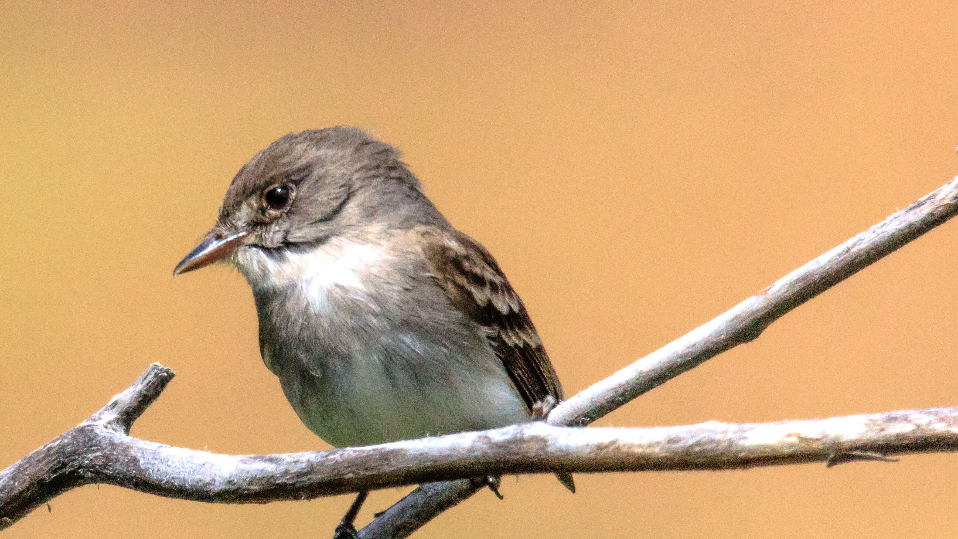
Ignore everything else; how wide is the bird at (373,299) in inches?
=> Around 1.9 inches.
